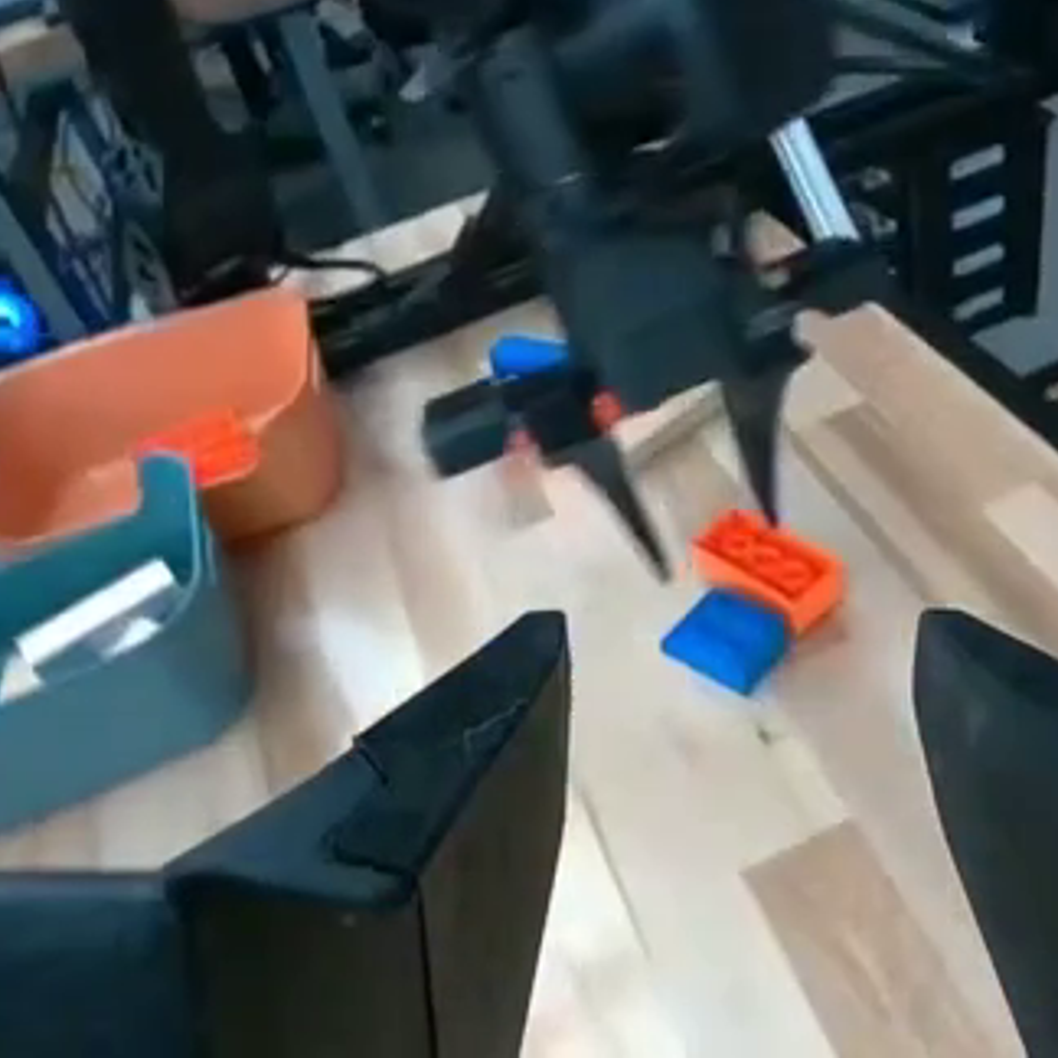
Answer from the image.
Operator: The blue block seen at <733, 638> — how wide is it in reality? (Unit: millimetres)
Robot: 44 millimetres
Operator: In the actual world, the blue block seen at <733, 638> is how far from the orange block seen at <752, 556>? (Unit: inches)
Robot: 2 inches
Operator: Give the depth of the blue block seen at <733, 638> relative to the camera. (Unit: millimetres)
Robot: 451 millimetres
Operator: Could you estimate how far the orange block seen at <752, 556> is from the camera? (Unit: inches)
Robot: 19 inches
